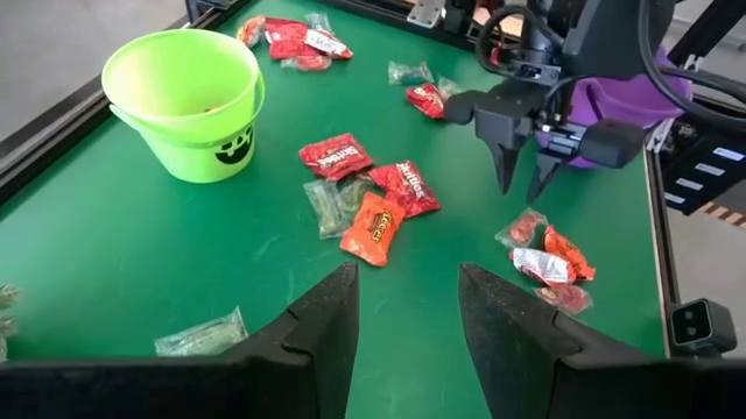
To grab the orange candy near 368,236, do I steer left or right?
left

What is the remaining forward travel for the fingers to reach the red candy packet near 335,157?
15.1 inches

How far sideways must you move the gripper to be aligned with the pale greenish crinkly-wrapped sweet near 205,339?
6.6 inches to the left

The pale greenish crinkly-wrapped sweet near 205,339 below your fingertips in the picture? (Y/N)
Y

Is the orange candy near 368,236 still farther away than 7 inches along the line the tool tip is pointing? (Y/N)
Y

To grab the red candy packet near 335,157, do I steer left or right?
left

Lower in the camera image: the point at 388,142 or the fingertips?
the fingertips

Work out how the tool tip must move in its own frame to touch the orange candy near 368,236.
0.8 inches to the left, 4.3 inches down and 11.2 inches forward

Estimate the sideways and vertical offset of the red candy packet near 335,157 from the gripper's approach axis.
2.5 inches to the left and 1.7 inches down

